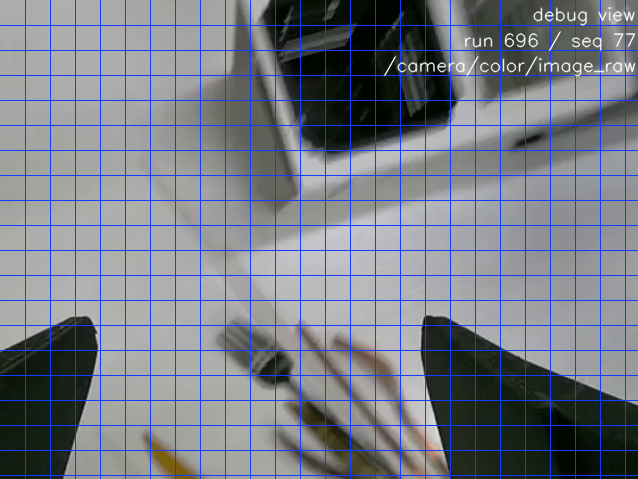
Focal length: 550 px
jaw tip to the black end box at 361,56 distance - 274 mm.
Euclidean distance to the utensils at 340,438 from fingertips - 273 mm.
